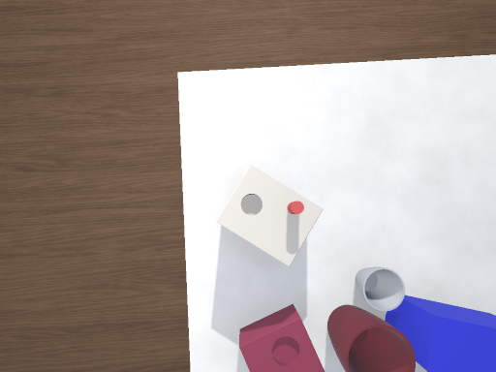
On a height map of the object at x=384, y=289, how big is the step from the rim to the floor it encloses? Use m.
0.044 metres
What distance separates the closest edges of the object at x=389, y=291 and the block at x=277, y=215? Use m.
0.085 metres
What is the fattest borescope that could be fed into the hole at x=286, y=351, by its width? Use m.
0.031 metres
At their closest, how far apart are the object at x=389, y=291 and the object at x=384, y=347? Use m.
0.006 metres
